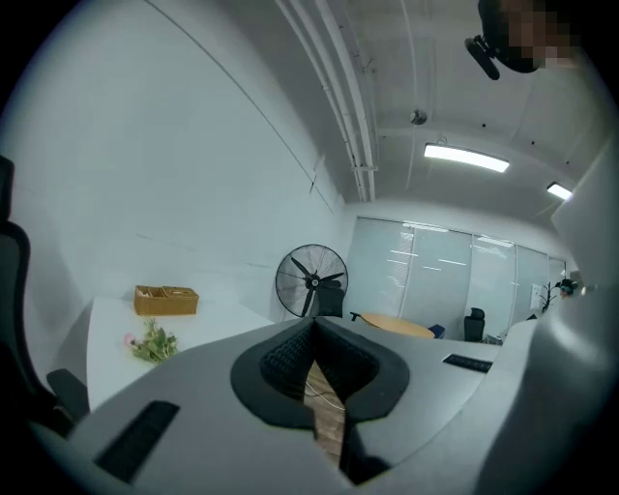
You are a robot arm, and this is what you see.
(1) How far is the spot at pixel x=322, y=129 from me, looking through this camera?
(a) 1.59 m (b) 0.84 m
Solution: (a)
(2) What's the distance from my viewpoint to the spot at pixel x=292, y=158?
(a) 1.24 m (b) 1.80 m (c) 2.62 m (d) 0.85 m
Solution: (a)
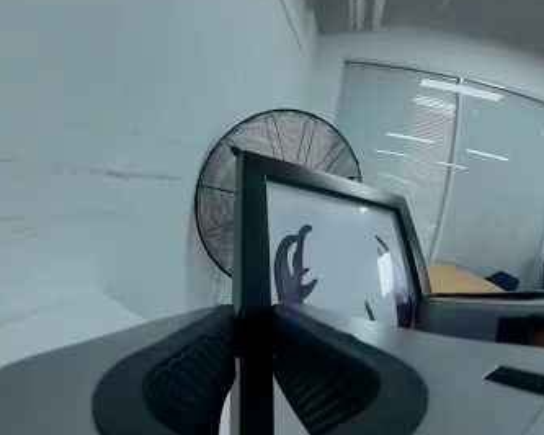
(3) How far is the spot at pixel x=414, y=149 from me, looking through this camera?
(a) 4.05 m (b) 5.90 m (c) 2.78 m (d) 1.91 m
Solution: (d)
(4) What's the distance from my viewpoint to the spot at pixel x=165, y=226?
(a) 0.74 m (b) 0.35 m
Solution: (a)
